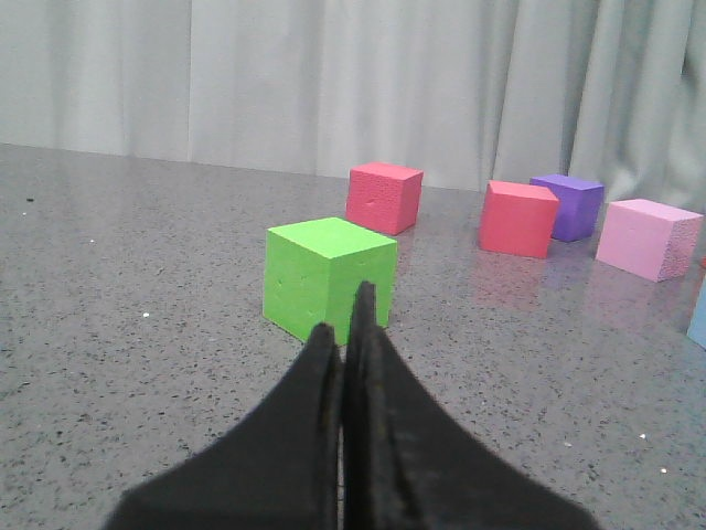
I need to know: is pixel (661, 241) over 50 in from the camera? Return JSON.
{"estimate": false}
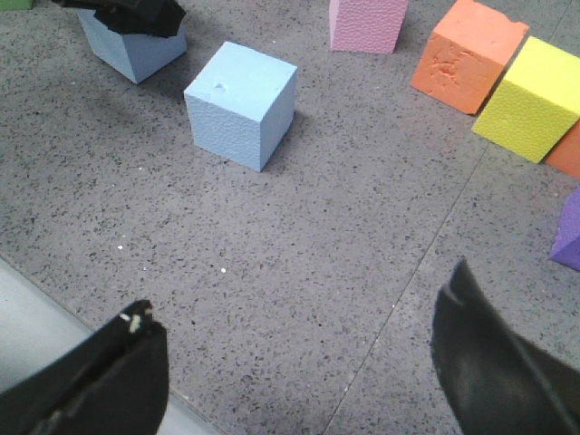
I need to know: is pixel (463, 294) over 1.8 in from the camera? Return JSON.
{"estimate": true}
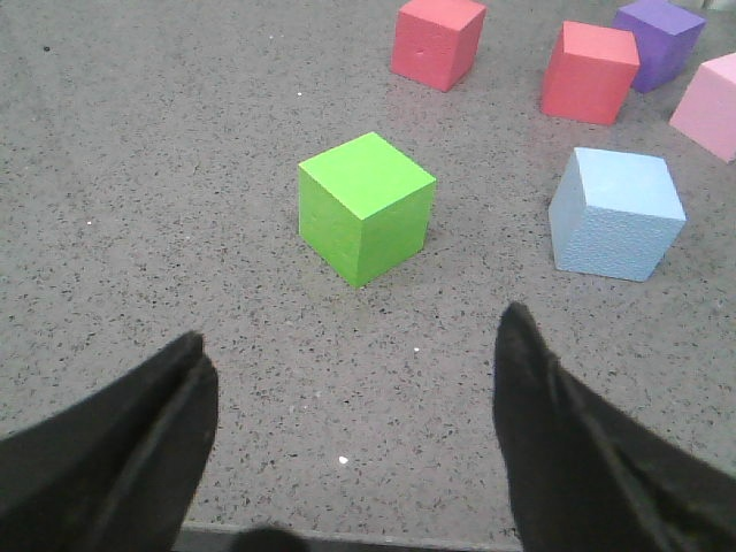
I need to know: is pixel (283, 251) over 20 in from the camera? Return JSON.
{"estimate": false}
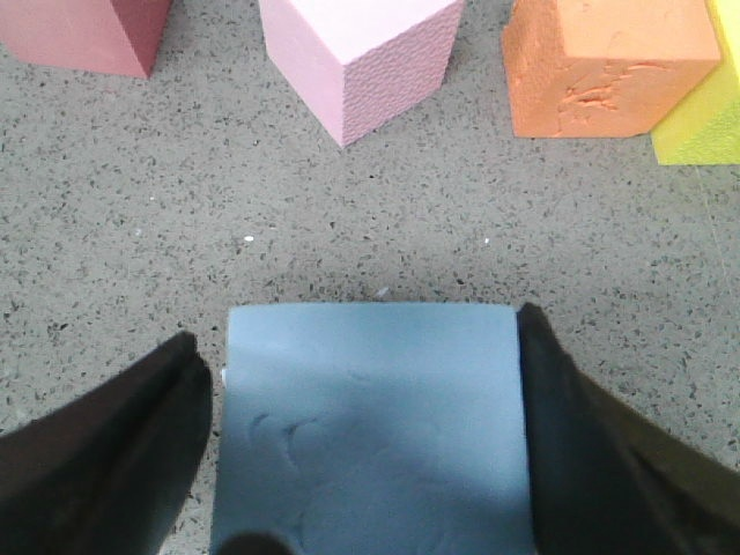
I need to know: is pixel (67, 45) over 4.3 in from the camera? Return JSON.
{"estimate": true}
